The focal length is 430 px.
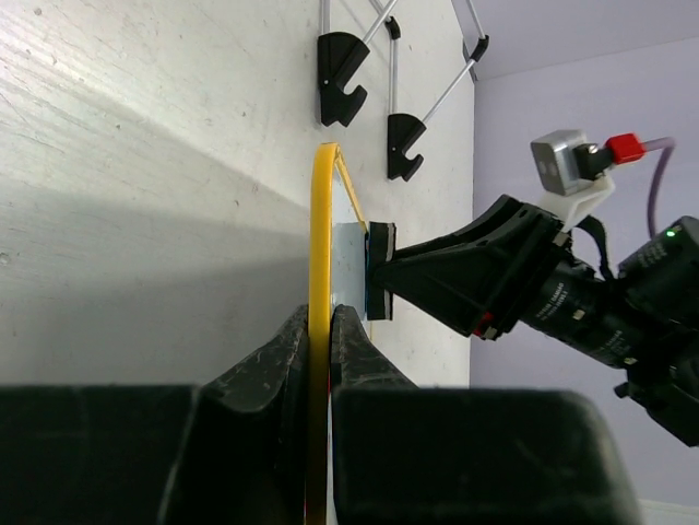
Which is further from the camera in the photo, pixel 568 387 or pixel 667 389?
pixel 568 387

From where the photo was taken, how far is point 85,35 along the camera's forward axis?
0.18m

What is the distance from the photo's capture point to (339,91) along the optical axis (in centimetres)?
32.6

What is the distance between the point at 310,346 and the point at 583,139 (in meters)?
0.27

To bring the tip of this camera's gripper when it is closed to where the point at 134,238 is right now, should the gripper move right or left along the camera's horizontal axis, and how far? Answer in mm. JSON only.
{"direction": "left", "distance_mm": 89}

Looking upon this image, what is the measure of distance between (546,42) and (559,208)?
693 millimetres

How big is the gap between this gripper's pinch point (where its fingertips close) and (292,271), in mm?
159

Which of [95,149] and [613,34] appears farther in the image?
[613,34]

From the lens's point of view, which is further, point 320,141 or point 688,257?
point 320,141

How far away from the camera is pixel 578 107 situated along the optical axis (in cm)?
84.3

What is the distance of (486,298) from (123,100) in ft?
0.80

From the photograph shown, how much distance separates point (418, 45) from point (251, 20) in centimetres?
36.4

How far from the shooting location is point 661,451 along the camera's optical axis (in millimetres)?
691

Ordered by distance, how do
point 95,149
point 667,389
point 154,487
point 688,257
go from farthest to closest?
1. point 667,389
2. point 688,257
3. point 95,149
4. point 154,487

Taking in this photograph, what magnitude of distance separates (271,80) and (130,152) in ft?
0.41

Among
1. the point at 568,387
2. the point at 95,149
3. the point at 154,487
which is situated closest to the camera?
the point at 154,487

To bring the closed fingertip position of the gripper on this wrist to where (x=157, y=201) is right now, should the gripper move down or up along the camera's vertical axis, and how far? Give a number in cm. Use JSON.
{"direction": "up", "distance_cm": 4.8}

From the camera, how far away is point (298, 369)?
0.09m

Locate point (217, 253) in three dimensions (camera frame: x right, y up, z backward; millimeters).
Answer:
(-69, 8, -241)

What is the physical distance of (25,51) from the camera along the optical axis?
0.16 meters

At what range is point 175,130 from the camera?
0.22 metres

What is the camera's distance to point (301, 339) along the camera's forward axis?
0.354 feet

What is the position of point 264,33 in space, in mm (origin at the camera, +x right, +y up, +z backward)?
(-50, 153, -279)

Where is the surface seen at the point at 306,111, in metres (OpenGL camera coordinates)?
(-0.026, 0.117, -0.322)

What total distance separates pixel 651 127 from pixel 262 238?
2.730ft

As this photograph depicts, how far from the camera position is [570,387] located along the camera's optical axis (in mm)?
771

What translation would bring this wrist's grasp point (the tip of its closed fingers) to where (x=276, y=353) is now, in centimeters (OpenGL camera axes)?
(-0.9, -0.3, 5.3)
